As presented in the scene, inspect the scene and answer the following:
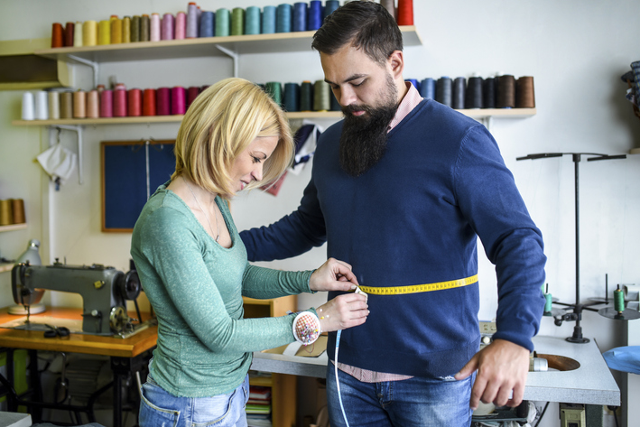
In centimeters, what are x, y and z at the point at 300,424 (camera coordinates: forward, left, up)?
(316, 13, -136)

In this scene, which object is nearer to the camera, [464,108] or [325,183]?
[325,183]

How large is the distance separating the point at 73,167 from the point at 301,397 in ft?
7.46

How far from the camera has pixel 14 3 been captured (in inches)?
142

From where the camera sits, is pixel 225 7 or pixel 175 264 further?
pixel 225 7

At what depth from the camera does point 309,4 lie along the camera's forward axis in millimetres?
2988

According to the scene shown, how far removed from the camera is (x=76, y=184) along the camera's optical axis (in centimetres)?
357

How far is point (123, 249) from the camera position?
3.50m

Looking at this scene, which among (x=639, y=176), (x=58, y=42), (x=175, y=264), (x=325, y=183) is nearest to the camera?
(x=175, y=264)

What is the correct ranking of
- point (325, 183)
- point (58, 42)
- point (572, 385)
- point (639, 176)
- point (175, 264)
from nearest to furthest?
point (175, 264), point (325, 183), point (572, 385), point (639, 176), point (58, 42)

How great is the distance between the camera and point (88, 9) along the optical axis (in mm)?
3504

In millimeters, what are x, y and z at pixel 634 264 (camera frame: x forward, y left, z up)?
(2749, -1759, -288)

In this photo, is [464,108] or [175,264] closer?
[175,264]

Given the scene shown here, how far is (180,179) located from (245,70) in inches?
81.3

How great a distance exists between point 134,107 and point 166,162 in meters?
0.42

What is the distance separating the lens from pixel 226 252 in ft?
4.44

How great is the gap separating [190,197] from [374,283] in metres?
0.56

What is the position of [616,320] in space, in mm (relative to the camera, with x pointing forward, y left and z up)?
(2692, -1623, -584)

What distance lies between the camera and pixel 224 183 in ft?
4.34

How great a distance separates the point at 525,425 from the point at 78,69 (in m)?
3.57

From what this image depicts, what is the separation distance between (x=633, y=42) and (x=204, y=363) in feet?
9.23

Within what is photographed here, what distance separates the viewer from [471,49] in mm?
2897

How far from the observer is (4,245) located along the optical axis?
368 centimetres
